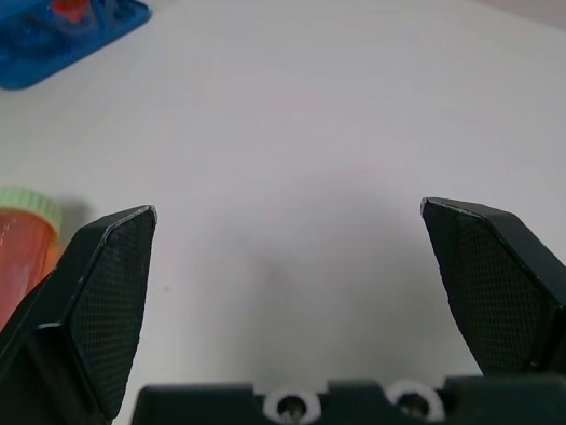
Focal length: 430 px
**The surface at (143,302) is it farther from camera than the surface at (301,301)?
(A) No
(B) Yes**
A

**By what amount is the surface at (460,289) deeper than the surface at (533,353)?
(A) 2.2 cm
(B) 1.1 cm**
A

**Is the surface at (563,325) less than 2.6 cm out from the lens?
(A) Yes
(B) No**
B

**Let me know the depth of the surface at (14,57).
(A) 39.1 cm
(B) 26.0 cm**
B

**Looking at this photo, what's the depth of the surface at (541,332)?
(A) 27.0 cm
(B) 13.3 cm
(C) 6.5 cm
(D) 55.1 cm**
C

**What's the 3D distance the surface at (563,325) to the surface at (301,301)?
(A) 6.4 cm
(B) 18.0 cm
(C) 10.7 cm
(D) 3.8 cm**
C

